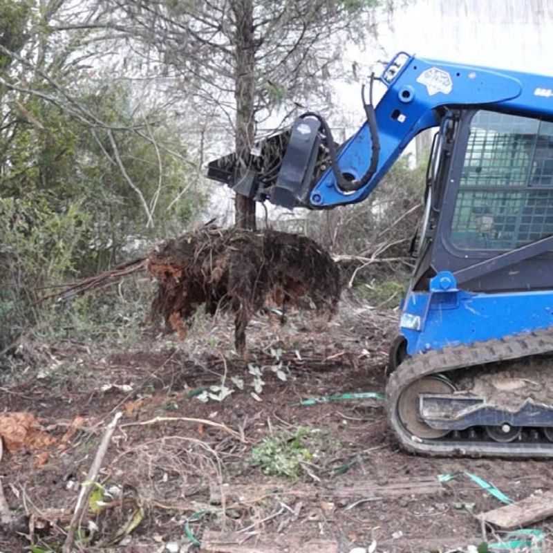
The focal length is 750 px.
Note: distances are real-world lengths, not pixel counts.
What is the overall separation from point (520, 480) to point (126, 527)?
2208mm

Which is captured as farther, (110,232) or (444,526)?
(110,232)

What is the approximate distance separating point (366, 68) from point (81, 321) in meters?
3.85

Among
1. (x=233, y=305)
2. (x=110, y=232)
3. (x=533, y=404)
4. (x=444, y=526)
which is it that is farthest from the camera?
(x=110, y=232)

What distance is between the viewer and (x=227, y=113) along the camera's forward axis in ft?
20.1

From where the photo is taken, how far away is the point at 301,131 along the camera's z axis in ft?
16.8

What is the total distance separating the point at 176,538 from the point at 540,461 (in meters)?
2.28

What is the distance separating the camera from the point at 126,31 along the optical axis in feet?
20.9

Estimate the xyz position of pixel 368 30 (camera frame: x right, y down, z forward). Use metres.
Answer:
(0.78, -2.07, 6.29)

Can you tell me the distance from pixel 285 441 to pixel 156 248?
5.89 ft

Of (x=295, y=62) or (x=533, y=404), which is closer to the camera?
(x=533, y=404)

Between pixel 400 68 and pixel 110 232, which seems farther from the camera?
pixel 110 232

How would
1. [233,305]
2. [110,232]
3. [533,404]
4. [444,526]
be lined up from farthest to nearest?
1. [110,232]
2. [233,305]
3. [533,404]
4. [444,526]

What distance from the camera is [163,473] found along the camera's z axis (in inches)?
171

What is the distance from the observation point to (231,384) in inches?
232

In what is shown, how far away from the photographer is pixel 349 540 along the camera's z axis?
364 centimetres

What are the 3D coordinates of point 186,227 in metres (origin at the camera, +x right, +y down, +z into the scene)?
(-1.13, -0.63, 9.46)

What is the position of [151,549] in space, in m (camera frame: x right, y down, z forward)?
(-0.60, 1.31, 3.59)

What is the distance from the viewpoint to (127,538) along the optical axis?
145 inches

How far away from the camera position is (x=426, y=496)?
4047 mm

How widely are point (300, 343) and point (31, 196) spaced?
3.37m

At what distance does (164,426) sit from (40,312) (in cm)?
264

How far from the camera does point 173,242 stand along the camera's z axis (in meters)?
5.54
